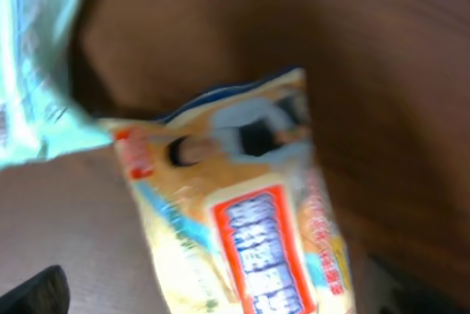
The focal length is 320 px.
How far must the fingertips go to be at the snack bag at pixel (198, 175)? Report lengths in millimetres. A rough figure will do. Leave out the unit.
72
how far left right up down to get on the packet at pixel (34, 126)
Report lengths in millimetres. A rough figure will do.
left by 91; up by 25
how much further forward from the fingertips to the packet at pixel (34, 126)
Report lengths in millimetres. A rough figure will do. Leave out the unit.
89
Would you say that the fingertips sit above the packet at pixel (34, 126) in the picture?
no
